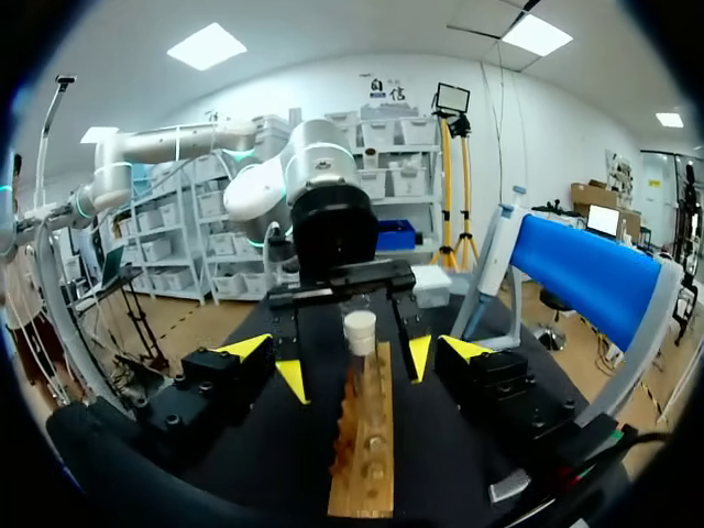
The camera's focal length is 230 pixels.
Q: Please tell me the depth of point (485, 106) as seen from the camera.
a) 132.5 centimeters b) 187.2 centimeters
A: b
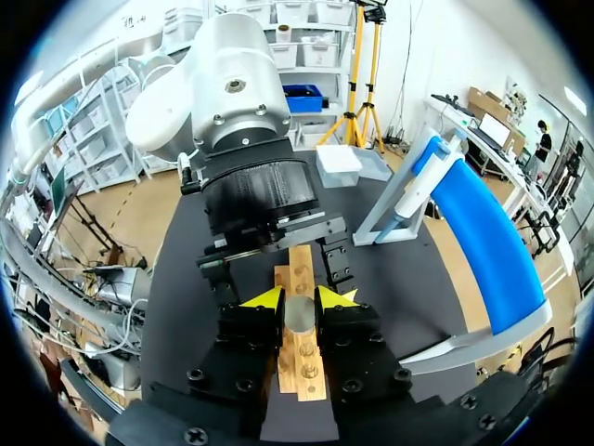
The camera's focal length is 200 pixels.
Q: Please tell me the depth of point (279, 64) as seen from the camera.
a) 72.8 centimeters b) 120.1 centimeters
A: b
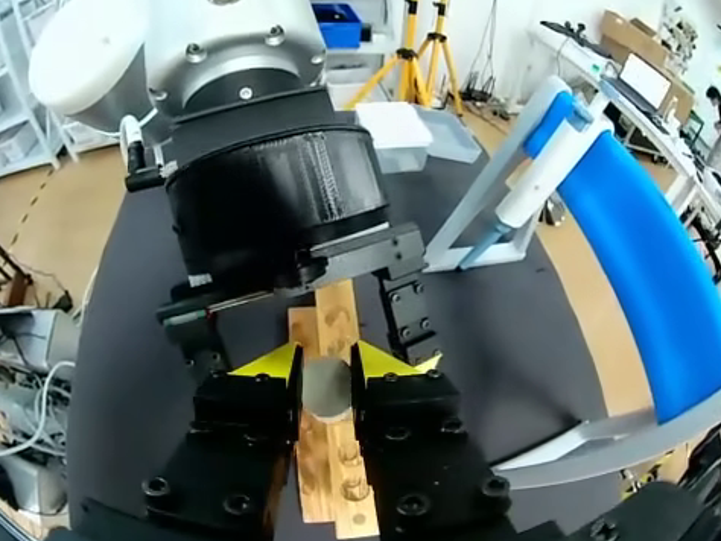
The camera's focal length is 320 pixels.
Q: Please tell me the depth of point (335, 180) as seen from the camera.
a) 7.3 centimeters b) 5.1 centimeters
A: a
